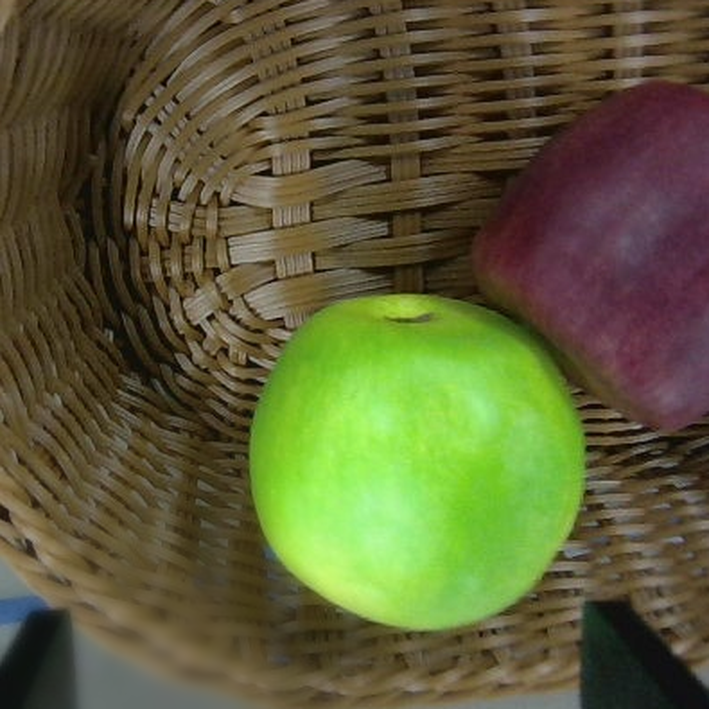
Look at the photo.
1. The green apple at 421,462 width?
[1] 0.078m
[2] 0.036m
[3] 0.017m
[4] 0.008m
1
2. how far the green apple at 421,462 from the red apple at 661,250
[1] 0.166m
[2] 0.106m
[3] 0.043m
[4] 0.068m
4
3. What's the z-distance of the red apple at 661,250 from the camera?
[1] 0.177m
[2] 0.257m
1
